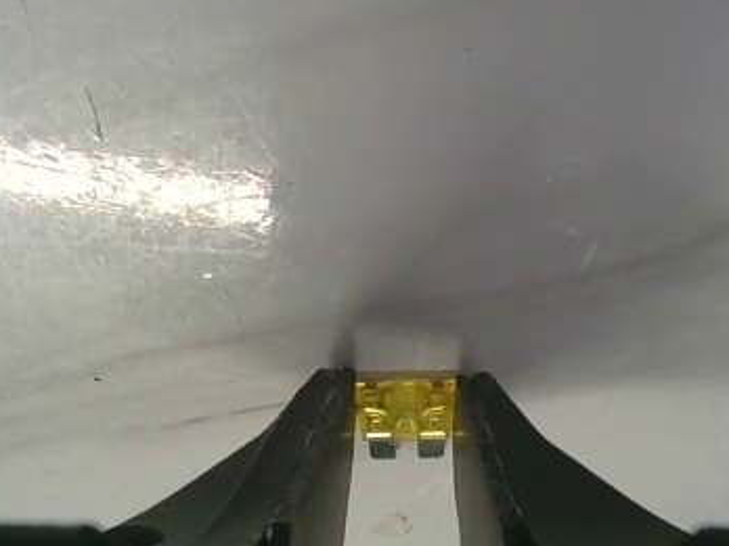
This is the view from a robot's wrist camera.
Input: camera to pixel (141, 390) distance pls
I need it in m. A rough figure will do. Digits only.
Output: 0.15
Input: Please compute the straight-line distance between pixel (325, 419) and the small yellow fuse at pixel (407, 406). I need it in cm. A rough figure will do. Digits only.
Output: 4
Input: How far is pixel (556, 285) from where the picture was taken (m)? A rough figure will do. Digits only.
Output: 0.14
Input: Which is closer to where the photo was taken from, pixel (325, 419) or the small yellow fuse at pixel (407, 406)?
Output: pixel (325, 419)
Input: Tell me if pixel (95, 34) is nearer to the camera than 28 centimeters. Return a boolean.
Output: True
